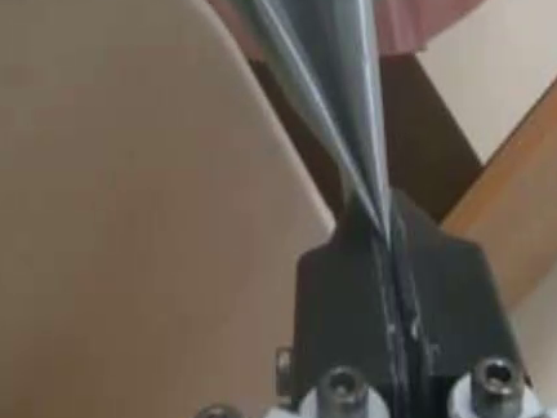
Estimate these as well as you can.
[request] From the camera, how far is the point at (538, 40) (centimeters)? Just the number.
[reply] 34.6
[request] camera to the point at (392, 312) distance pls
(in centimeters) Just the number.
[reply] 11.2
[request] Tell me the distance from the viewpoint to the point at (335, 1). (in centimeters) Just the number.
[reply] 12.4
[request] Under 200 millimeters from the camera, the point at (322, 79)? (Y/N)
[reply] Y.
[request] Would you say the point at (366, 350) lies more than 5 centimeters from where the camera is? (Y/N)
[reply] Y.
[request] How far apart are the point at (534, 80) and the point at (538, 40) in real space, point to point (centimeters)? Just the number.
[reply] 1.7
